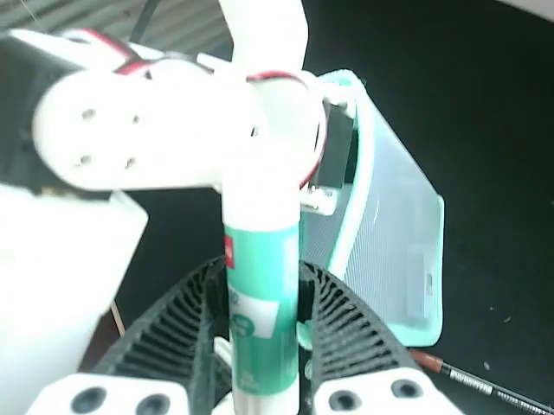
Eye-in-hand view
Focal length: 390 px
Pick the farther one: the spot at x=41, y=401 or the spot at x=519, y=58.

The spot at x=519, y=58

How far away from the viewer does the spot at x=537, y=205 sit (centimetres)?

About 37.8 centimetres

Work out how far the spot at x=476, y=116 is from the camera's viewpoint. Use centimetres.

About 45.8 centimetres

